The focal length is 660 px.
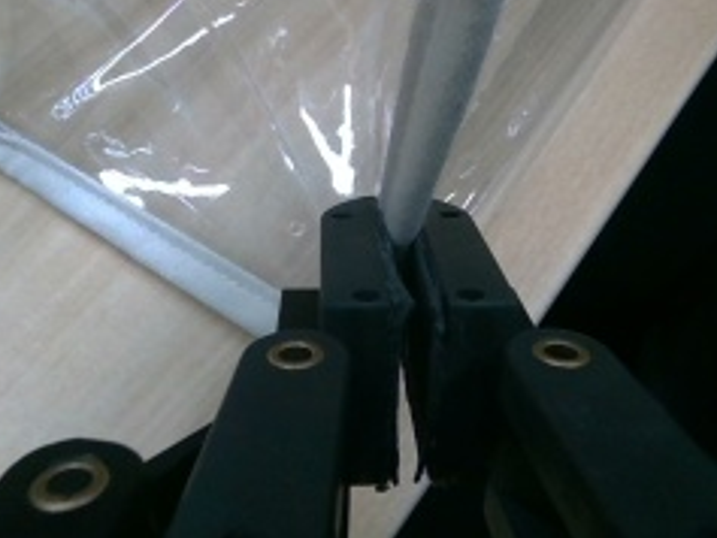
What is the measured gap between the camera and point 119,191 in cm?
16.2

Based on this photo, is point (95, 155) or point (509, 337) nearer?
point (509, 337)

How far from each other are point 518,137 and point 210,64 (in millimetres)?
85

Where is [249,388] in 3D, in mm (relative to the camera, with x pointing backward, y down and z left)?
(-73, 13, 12)

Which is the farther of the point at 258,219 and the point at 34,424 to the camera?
the point at 258,219

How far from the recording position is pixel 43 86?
17.3cm

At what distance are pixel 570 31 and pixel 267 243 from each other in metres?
0.109

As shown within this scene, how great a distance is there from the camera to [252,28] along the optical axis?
184 millimetres

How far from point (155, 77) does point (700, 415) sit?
206 millimetres

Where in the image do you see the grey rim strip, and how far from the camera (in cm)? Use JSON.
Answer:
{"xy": [452, 52], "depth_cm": 8.7}

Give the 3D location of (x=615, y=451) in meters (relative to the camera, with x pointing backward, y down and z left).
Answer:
(-0.062, 0.017, -0.024)

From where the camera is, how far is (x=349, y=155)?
17.0cm

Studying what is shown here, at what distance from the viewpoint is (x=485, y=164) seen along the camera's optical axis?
0.171 m

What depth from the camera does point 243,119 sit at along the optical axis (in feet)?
0.565

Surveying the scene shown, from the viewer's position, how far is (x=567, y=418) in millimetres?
67

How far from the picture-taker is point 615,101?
0.598 ft

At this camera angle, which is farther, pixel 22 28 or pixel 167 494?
pixel 22 28

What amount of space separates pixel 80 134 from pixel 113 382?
0.067 metres
